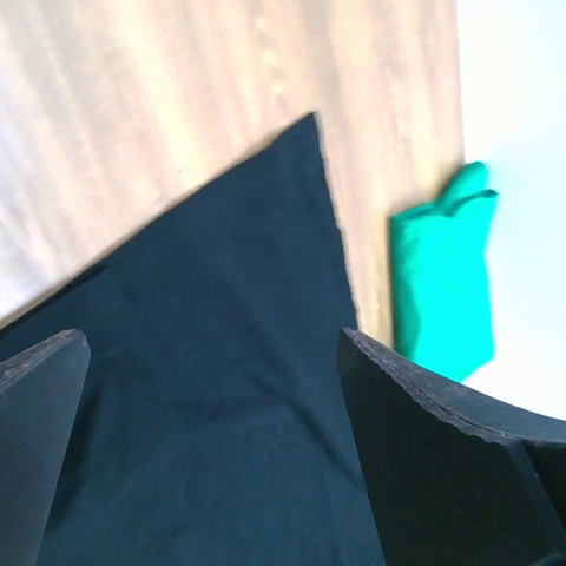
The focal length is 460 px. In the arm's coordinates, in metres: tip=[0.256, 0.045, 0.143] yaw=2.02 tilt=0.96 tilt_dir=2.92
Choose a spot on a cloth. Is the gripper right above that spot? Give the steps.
Cloth: at (211, 454)
Going straight down, the gripper lands at: (53, 284)
Offset right in the image ≈ 0.110 m
Offset up in the image ≈ -0.146 m
Image right, in the arm's axes = (cos(yaw), sin(yaw)) = (cos(2.02), sin(2.02)) = (-0.434, 0.901)
Image up, in the arm's axes = (-sin(yaw), cos(yaw)) = (-0.901, -0.434)
Move = offset right · image right + offset up · image up = 0.110 · (-0.434, 0.901) + (-0.146) · (-0.901, -0.434) = (0.084, 0.162) m
Goal = tip + move = (0.256, 0.045) + (0.084, 0.162) = (0.340, 0.207) m
Length of the move = √(0.084² + 0.162²) = 0.182 m
Lined up (within 0.02 m)? 0.182 ≥ 0.02, so no
